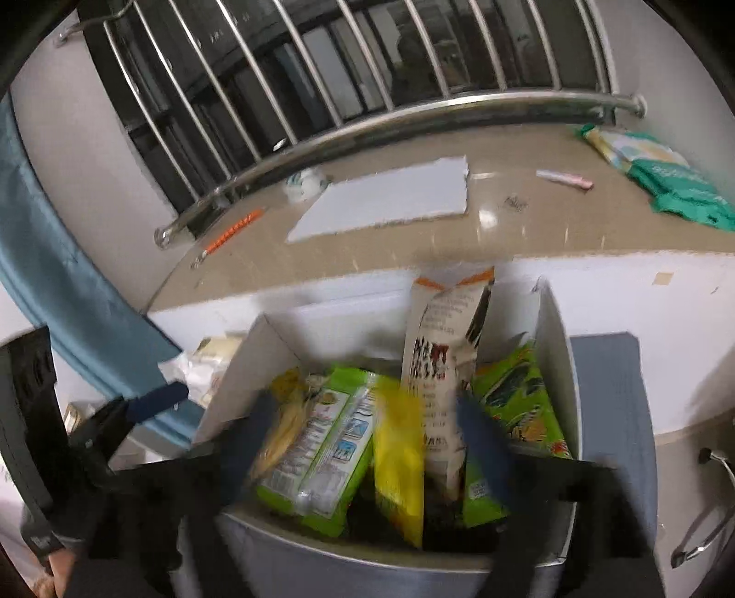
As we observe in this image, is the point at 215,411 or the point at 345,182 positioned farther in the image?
the point at 345,182

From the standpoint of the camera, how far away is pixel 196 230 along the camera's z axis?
72.1 cm

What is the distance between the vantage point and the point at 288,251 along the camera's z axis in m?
0.383

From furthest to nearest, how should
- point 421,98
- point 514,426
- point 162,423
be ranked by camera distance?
point 162,423
point 421,98
point 514,426

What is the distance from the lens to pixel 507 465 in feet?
0.227

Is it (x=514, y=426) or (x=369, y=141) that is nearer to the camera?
(x=514, y=426)

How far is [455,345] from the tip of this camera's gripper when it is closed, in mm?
74

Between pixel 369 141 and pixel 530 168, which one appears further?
pixel 369 141

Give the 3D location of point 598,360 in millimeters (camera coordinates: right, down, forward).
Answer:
(260, 47, 227)

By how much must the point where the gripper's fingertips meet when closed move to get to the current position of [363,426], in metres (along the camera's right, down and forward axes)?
(0.000, 0.051, 0.086)

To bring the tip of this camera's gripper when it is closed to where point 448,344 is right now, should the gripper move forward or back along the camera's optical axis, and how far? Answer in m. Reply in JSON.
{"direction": "forward", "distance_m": 0.041}

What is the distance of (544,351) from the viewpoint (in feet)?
0.646

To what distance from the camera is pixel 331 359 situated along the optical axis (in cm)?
33.1

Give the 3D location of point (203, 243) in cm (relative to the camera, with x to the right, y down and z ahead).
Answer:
(-42.1, -19.7, 64.7)

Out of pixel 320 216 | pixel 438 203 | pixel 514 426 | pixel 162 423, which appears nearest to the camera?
pixel 514 426

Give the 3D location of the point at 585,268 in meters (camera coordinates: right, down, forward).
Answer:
(0.203, -0.045, 0.195)

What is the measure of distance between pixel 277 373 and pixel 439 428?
20.5 cm

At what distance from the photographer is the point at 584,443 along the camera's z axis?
183 millimetres

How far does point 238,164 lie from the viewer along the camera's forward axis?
2.239ft

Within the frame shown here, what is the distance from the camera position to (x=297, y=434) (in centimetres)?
21.6

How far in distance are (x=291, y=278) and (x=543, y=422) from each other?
0.290m

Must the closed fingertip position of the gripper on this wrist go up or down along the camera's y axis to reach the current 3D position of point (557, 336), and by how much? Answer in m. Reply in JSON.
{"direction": "up", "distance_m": 0.023}

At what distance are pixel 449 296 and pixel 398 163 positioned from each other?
16.34 inches

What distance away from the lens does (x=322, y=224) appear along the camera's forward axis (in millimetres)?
395

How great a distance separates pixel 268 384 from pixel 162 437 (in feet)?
2.955

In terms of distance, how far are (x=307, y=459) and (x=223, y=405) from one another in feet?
0.337

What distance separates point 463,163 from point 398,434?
405 millimetres
